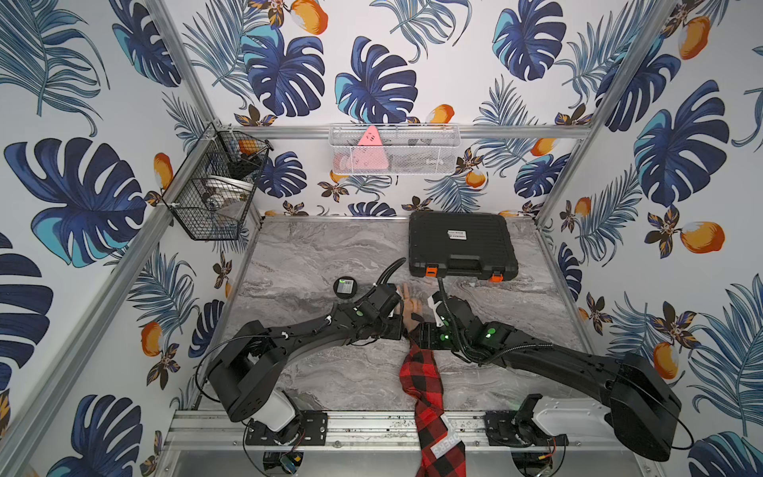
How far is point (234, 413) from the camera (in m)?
0.429
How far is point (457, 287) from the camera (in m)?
1.034
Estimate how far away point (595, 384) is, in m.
0.452
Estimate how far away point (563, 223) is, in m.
1.122
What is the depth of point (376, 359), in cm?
87.9
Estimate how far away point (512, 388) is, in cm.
83.1
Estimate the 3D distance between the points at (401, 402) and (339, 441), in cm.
18.2
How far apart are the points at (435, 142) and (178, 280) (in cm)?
85.7
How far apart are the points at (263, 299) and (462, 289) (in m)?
0.683
